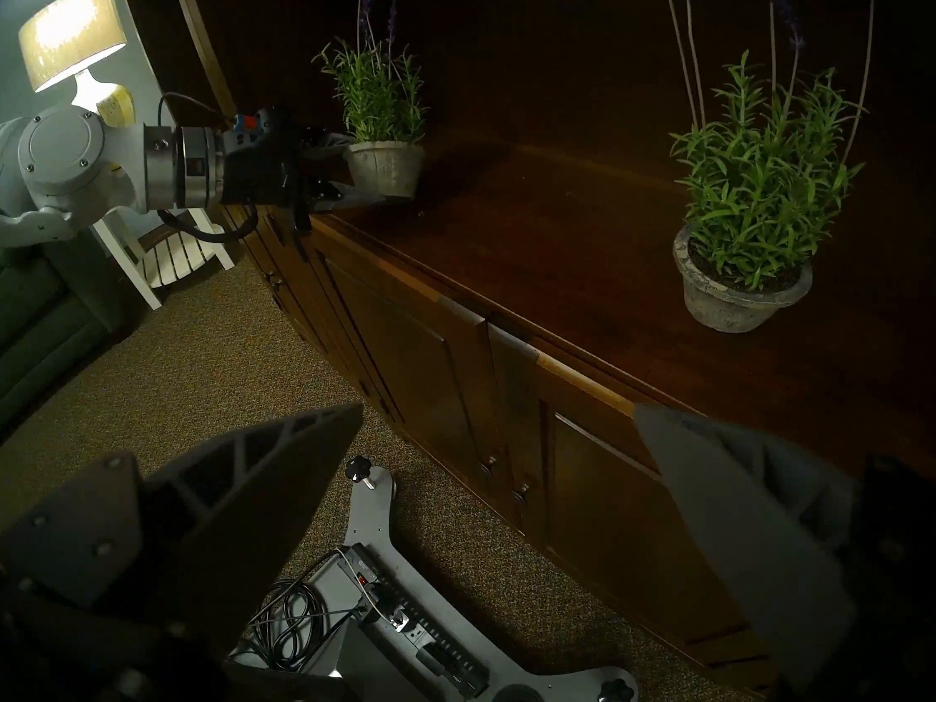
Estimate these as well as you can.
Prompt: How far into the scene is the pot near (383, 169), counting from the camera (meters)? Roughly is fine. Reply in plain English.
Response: From the lens, the pot near (383, 169) is about 0.44 m away.

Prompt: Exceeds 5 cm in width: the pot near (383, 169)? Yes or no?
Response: Yes.

